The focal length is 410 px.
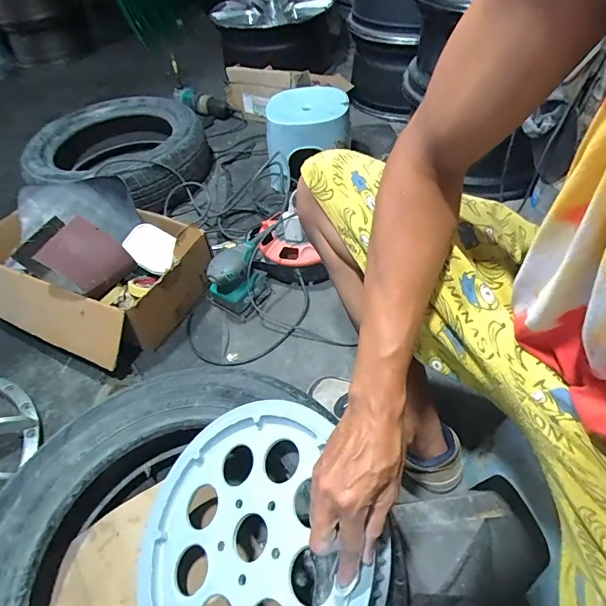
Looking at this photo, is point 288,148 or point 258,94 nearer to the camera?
point 288,148

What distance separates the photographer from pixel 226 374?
0.63 meters

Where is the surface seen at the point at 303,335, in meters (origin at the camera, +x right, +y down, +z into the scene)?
(0.001, 0.067, 0.840)

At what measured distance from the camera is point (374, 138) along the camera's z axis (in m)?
1.33

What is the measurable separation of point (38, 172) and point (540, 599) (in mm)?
1366

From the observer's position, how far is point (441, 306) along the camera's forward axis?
1.338ft

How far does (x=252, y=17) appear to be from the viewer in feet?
5.16

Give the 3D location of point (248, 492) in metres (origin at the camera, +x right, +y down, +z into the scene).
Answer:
(-0.067, 0.234, 0.503)

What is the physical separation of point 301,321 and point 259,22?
128.3cm

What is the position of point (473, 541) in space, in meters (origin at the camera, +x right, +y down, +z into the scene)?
(0.239, 0.335, 0.569)

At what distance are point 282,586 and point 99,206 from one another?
34.90 inches

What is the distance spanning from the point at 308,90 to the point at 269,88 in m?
0.22

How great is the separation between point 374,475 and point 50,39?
274.9 centimetres

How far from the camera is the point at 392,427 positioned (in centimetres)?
36.8

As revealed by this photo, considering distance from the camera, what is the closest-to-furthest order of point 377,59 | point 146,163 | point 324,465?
point 324,465 → point 146,163 → point 377,59

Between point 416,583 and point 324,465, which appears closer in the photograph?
point 324,465

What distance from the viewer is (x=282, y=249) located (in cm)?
89.7

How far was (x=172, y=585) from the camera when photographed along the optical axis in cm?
48.3

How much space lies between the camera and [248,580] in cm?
44.4

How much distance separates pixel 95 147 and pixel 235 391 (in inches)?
45.56

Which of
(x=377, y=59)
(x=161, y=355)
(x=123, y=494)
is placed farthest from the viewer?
(x=377, y=59)

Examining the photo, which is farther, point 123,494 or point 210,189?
point 210,189

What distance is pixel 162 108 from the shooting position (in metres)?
1.30
